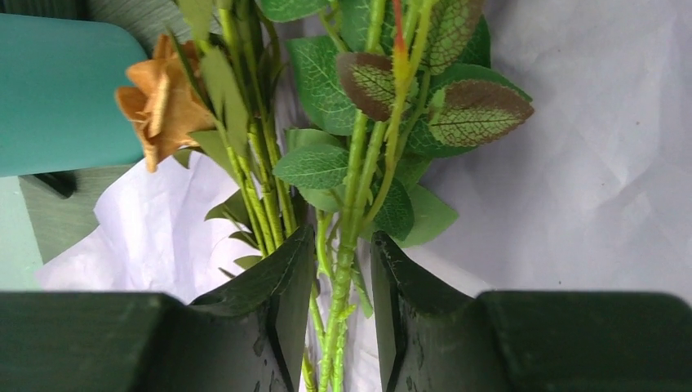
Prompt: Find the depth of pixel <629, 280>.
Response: 11.0 cm.

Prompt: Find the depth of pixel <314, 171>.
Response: 13.3 cm.

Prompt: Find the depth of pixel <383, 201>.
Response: 13.2 cm.

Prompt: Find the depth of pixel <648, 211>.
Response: 10.5 cm.

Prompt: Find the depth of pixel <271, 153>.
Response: 14.4 cm.

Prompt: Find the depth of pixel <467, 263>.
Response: 14.2 cm.

